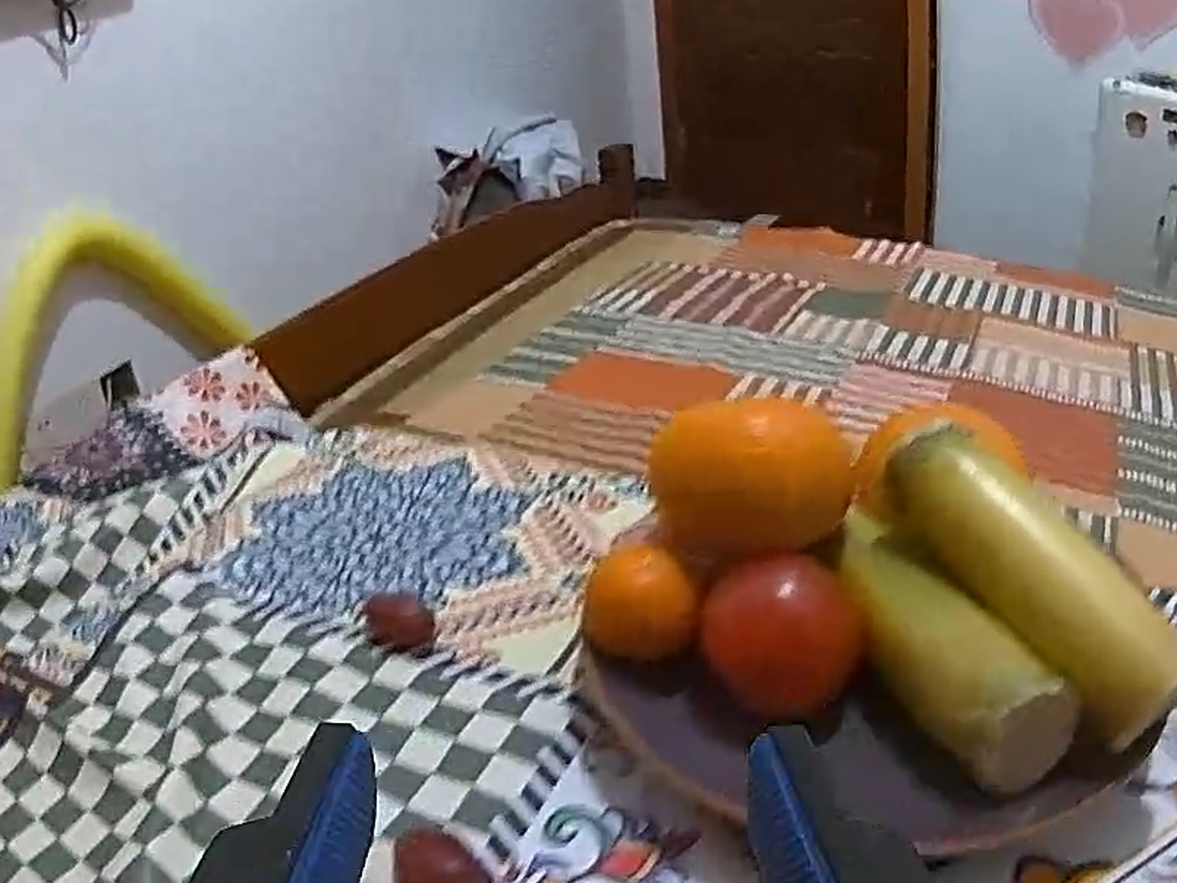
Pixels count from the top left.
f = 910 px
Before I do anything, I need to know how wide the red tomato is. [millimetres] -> 44 mm
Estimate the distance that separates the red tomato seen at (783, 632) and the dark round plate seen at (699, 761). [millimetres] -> 42 mm
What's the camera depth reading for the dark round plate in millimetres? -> 243 mm
